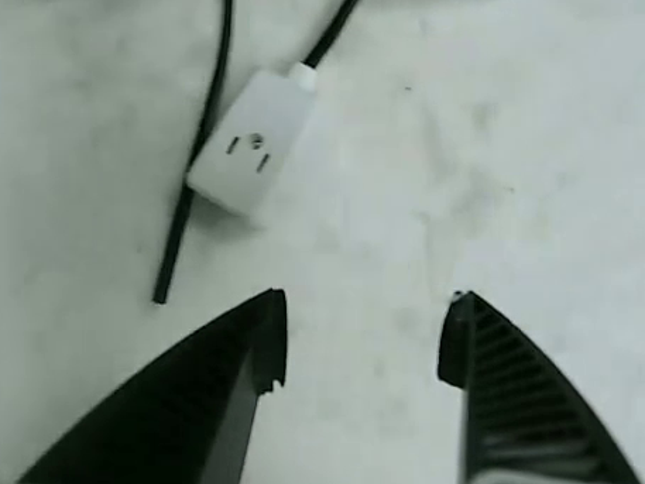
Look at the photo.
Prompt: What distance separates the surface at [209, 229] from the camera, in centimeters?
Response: ~22.8cm

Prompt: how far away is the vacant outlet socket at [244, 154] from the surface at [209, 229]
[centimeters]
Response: ~3.4cm

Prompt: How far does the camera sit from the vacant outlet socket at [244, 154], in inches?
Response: ~8.2in

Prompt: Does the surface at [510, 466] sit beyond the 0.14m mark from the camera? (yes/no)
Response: no

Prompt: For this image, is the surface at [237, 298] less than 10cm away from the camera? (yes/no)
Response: no

